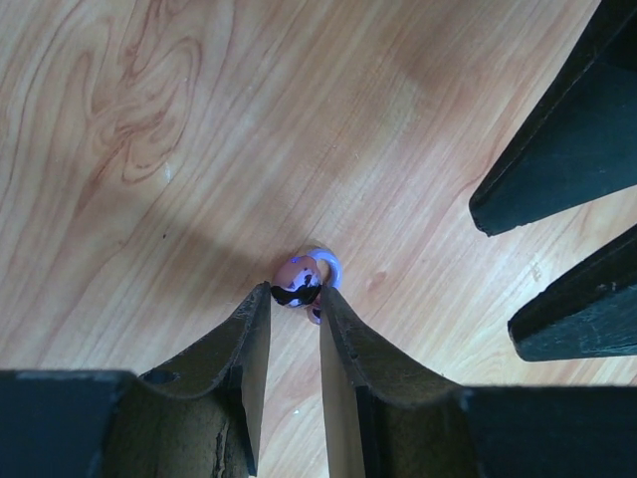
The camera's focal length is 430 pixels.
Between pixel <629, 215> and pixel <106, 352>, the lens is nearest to pixel <106, 352>.
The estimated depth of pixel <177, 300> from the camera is 14.5 cm.
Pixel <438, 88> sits 15.6 cm from the camera.
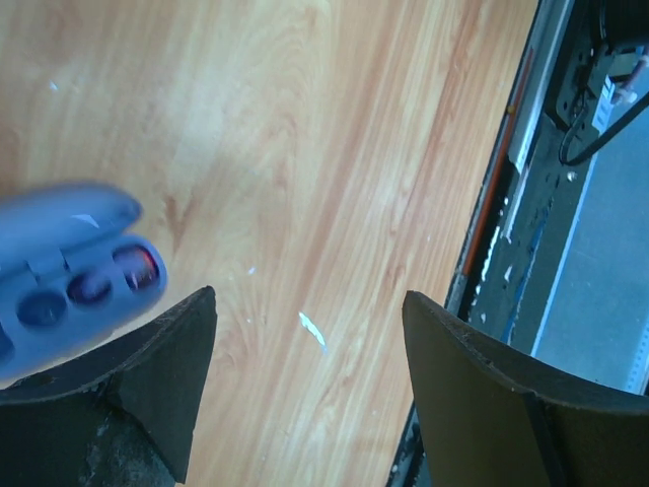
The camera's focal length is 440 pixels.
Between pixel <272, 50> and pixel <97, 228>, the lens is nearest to pixel <97, 228>.
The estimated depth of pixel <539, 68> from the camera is 33.0 cm.
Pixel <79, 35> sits 14.6 cm from the camera.
